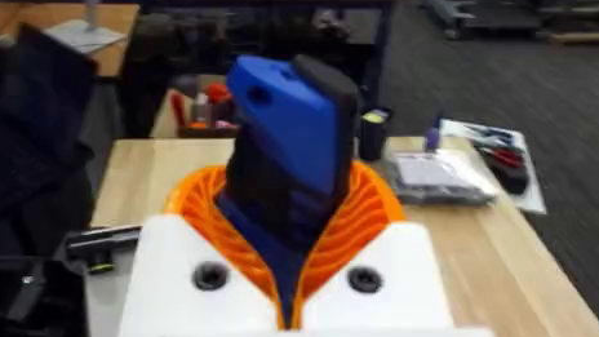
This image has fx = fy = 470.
In this photo, of the spot at pixel (549, 185) and the spot at pixel (116, 23), the more distant one is the spot at pixel (549, 185).
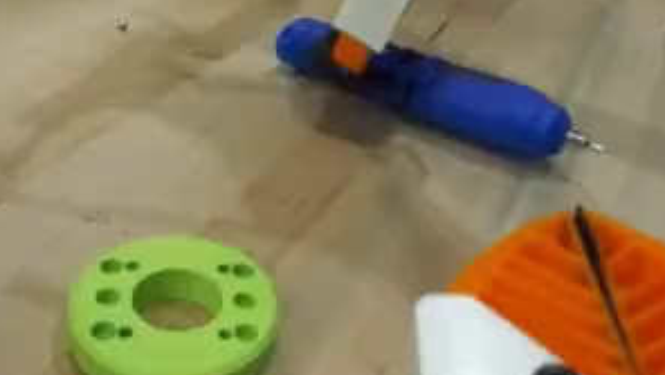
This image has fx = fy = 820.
In this photo, of the spot at pixel (338, 241) and the disc located at (171, 315), the more distant one is the spot at pixel (338, 241).
